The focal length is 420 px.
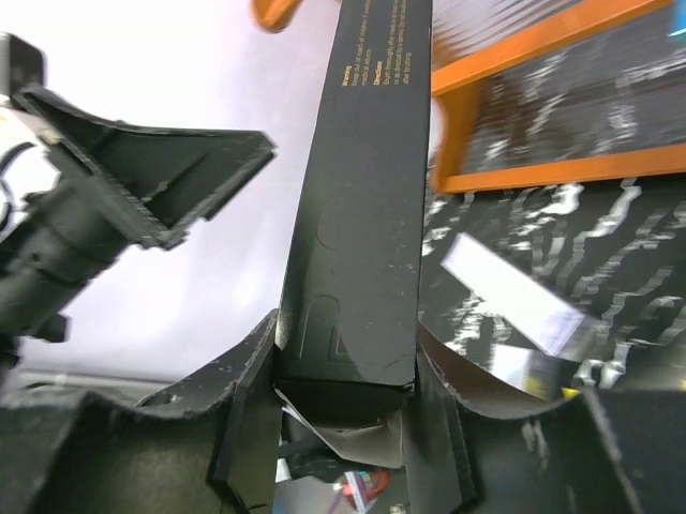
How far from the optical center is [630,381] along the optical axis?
1.075 ft

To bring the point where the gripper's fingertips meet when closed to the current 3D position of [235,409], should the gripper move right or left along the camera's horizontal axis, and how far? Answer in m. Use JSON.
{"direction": "left", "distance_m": 0.017}

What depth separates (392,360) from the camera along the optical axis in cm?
10.2

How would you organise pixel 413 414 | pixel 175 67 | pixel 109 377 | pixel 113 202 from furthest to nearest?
pixel 109 377
pixel 175 67
pixel 113 202
pixel 413 414

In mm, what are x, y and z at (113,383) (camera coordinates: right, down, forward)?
(-406, 212, 721)

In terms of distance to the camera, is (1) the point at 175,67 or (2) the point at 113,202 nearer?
(2) the point at 113,202

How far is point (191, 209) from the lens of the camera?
0.764 ft

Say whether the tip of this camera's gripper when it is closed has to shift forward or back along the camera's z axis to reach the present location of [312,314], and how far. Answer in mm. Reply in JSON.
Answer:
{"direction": "back", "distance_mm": 39}

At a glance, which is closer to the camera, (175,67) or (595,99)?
(595,99)

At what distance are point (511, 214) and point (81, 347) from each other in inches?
27.09

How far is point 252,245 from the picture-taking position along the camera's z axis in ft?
2.247

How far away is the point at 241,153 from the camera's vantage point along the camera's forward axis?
0.784 feet

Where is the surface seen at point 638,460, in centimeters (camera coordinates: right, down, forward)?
(2.1, 1.4, 3.0)

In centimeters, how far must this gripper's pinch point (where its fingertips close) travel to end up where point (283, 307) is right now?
4.0

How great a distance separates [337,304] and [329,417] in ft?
0.126

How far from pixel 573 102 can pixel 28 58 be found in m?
0.468

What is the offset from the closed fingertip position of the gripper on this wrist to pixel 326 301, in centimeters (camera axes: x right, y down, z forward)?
(-0.4, -0.9, -3.7)

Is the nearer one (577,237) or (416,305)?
(416,305)

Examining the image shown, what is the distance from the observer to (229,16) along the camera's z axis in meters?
0.500

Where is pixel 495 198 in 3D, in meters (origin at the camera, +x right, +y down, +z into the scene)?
(0.175, -0.074, 0.492)

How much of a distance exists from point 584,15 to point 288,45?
1.244 feet

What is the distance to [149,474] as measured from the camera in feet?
0.153

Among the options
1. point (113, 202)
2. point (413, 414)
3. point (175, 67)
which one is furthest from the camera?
point (175, 67)

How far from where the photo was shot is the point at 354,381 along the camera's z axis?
0.101 m

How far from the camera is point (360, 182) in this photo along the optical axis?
129 mm

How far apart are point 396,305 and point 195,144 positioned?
175 millimetres

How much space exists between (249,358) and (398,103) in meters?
0.099
